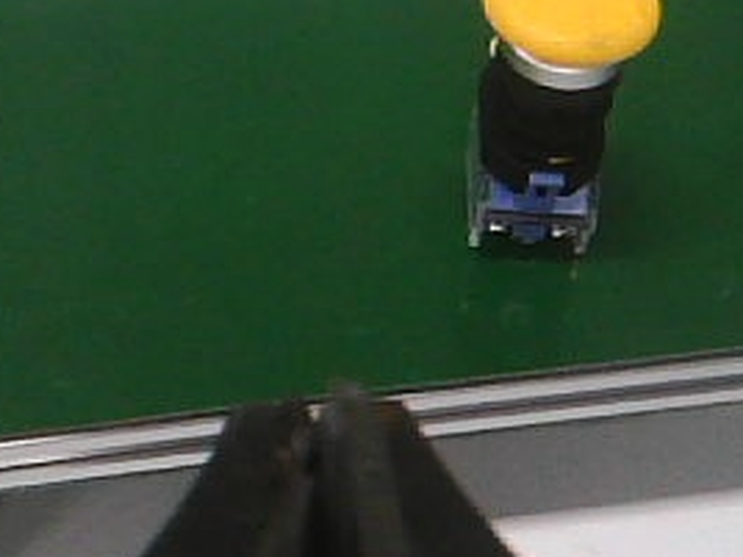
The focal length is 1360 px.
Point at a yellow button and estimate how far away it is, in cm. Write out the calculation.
Position in the image: (575, 4)
Edges: (483, 1), (658, 1)
Size in the image = 658 − 483 = 175 px
Actual size ≈ 3.6 cm
Depth = focal length × actual size ÷ size in the image = 1360 × 3.6 ÷ 175 = 28.0 cm
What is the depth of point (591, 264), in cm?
33.8
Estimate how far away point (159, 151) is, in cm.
36.0
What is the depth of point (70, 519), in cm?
36.5
